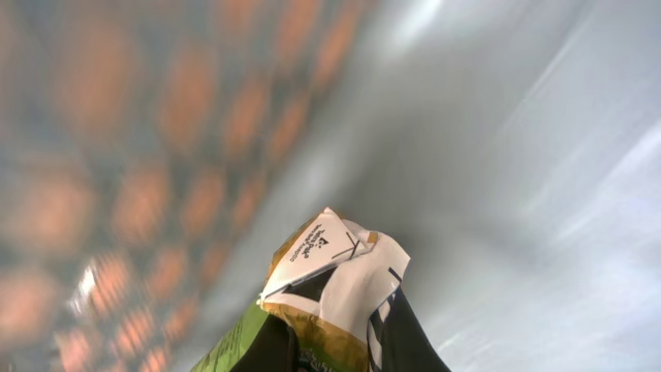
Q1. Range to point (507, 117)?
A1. Roughly 5.0 inches

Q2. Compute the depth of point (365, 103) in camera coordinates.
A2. Roughly 5.9 inches

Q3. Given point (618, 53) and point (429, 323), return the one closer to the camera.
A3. Point (618, 53)

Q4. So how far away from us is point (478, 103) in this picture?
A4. Roughly 5.1 inches

